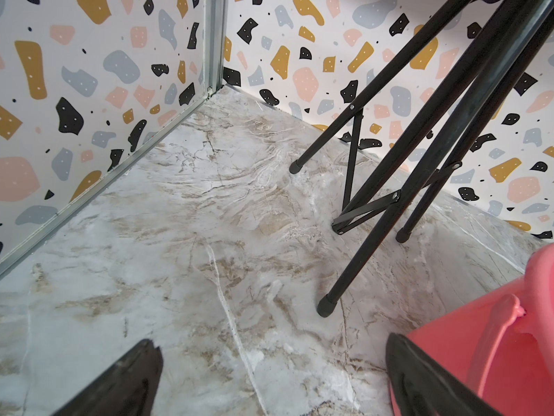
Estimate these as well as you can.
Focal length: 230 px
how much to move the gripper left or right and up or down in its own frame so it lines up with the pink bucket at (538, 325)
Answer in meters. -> right by 0.149 m; down by 0.022 m
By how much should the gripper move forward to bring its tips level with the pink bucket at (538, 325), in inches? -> approx. 1.1 in
